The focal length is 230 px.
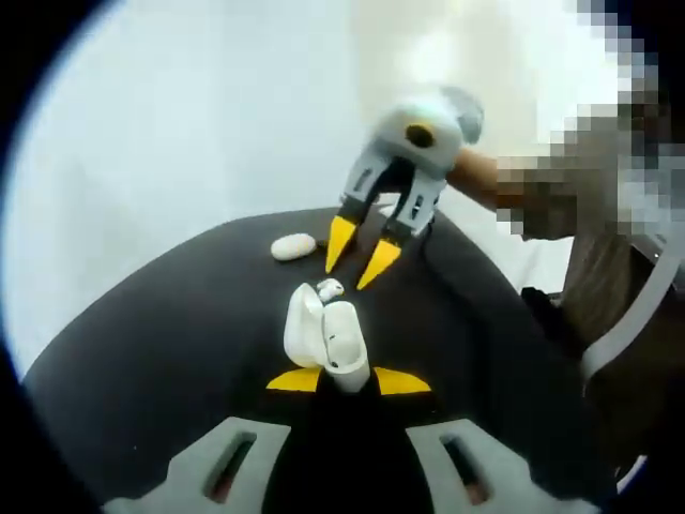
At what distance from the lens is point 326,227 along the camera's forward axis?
449 millimetres

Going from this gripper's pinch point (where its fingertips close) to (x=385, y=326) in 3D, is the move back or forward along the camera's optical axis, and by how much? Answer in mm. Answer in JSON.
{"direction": "forward", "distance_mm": 41}

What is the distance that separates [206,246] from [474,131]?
0.525 metres

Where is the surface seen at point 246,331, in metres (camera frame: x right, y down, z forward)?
(-0.086, 0.057, 0.169)

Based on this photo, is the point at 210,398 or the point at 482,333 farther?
the point at 482,333

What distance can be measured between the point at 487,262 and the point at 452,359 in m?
0.166

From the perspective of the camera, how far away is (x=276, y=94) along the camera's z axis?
1.762ft

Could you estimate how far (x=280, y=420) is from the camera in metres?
0.065

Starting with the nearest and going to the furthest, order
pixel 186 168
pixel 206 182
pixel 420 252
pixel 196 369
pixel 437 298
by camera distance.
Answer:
pixel 196 369
pixel 437 298
pixel 420 252
pixel 186 168
pixel 206 182

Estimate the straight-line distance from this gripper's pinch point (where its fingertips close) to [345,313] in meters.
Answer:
0.022

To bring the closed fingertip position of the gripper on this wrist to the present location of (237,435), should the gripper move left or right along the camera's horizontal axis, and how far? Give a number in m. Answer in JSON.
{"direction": "left", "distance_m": 0.036}

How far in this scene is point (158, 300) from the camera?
0.738 ft

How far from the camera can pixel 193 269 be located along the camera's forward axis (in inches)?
12.48

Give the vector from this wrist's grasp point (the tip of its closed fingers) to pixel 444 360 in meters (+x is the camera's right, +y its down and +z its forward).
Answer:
(0.063, 0.011, 0.002)

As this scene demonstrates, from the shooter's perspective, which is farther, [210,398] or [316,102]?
[316,102]

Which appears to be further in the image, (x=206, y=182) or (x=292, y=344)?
(x=206, y=182)

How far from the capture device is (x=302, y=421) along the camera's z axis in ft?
0.218

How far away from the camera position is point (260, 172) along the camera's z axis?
0.655 m

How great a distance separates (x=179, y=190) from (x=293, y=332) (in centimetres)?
64.2

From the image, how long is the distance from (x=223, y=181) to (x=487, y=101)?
90.6 centimetres

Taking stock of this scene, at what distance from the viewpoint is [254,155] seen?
2.072 feet

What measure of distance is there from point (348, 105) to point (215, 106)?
1.500ft

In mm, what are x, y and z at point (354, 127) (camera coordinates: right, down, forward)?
(13, -393, 577)

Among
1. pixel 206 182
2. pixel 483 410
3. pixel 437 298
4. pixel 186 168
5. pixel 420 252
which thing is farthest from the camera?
pixel 206 182

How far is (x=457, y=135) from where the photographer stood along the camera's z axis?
142 mm

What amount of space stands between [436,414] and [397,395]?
20 millimetres

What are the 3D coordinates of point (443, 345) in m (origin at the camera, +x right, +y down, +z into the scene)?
(0.064, 0.056, 0.138)
